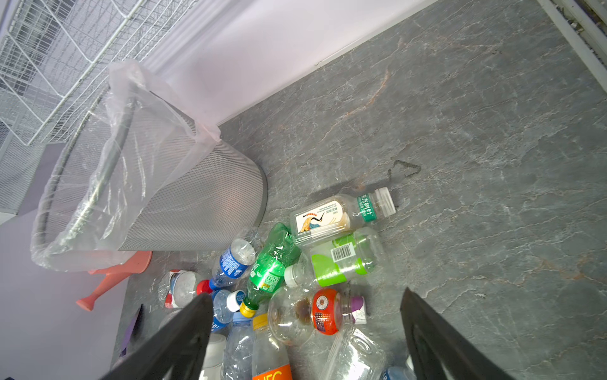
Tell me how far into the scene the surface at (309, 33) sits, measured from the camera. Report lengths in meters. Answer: 0.476
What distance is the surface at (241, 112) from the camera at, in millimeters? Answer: 631
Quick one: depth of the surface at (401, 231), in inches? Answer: 12.6
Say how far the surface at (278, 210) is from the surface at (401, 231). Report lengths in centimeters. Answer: 24.3
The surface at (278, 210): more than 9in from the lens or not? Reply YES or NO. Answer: YES
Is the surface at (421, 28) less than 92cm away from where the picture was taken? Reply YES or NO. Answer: YES
